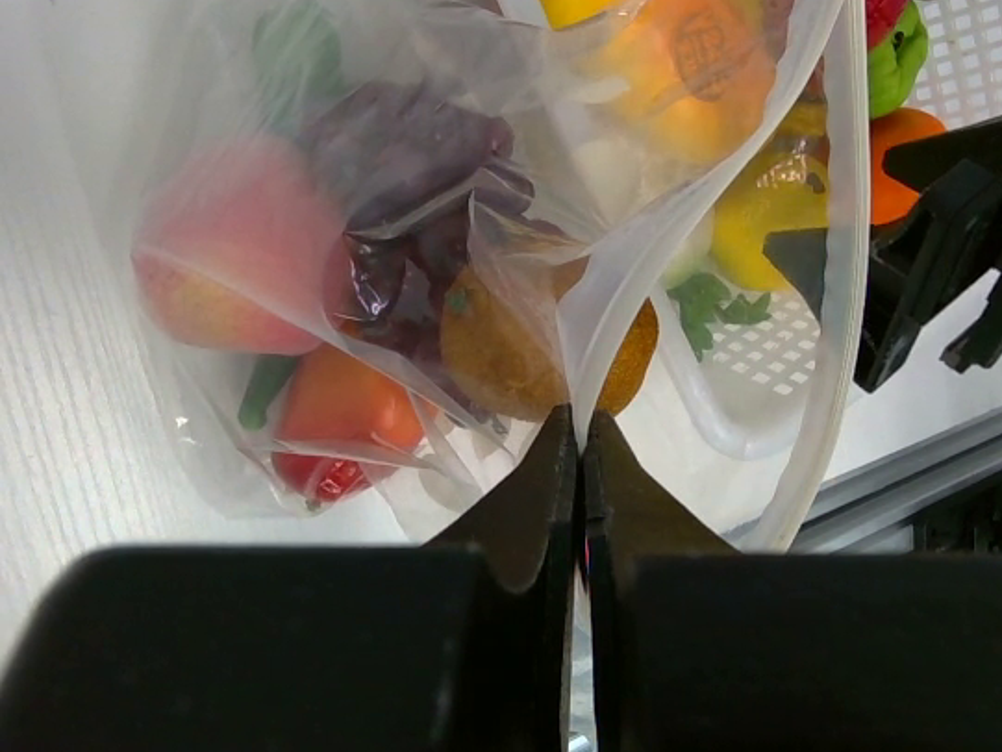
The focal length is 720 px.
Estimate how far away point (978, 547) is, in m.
0.54
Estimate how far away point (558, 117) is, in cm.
25.0
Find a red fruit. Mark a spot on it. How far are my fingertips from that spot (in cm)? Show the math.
Where the fingertips would meet: at (586, 428), depth ≈ 14.9 cm
Red fruit: at (241, 263), depth ≈ 23.4 cm
Forward = object depth − fingertip depth = 23.4 − 14.9 = 8.5 cm
Right of the fingertips ≈ -11.3 cm
Down from the fingertips ≈ -4.2 cm
Total distance = √(forward² + right² + down²) = √(8.5² + (-11.3)² + (-4.2)²) = 14.8 cm
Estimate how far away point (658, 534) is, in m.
0.08
